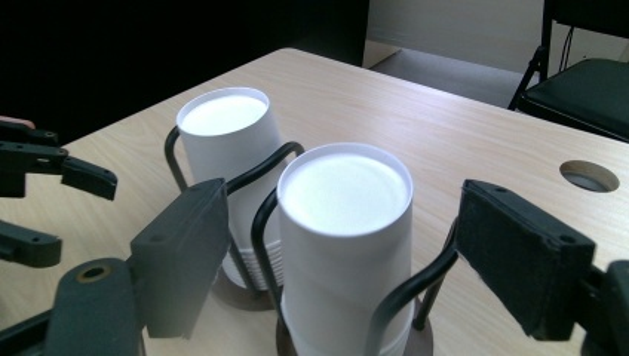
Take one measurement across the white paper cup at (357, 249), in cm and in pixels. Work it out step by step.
True size ≈ 5.4 cm
Endpoints: (284, 249), (410, 249)
Size in pixels = 410 - 284 = 126 px
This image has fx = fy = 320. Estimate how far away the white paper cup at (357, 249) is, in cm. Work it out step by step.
Distance = focal length · true size / size in pixels = 320 · 5.4 / 126 = 13.7 cm
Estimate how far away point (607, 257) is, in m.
0.262
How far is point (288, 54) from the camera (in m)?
0.648
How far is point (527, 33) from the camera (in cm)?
134.0
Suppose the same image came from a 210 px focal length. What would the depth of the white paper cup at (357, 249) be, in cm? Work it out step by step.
Distance = focal length · true size / size in pixels = 210 · 5.4 / 126 = 9.0 cm
